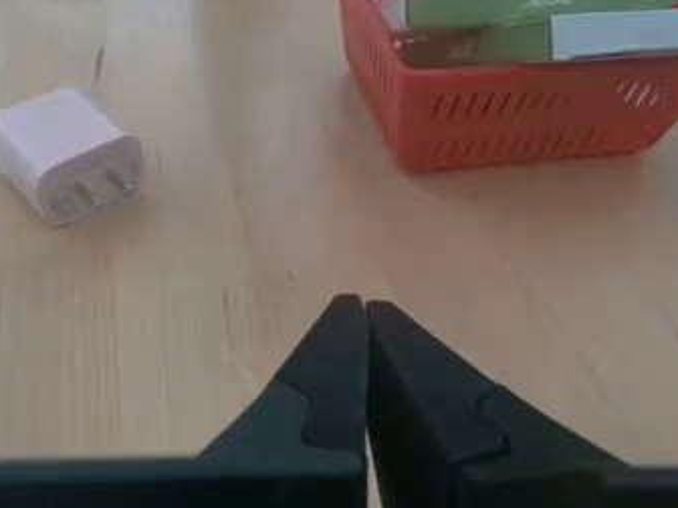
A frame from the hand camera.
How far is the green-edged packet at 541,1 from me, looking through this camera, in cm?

Estimated at 24.8 cm.

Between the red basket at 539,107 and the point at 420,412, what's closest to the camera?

That would be the point at 420,412.

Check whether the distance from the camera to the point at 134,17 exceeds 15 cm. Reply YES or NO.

YES

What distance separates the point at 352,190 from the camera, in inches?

I'd estimate 10.4 in.

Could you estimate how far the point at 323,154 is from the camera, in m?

That's 0.279 m.

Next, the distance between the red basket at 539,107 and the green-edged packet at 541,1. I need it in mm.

About 40 mm, straight-line.

